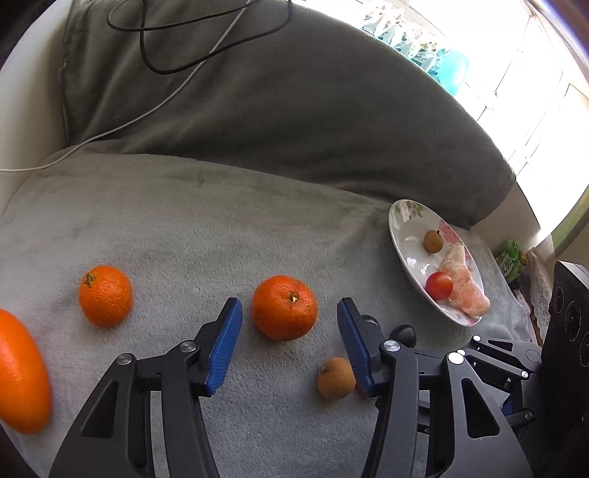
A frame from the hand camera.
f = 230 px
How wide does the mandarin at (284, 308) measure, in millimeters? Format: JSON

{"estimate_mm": 40}

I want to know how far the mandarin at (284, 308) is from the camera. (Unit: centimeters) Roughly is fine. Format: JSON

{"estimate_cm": 12}

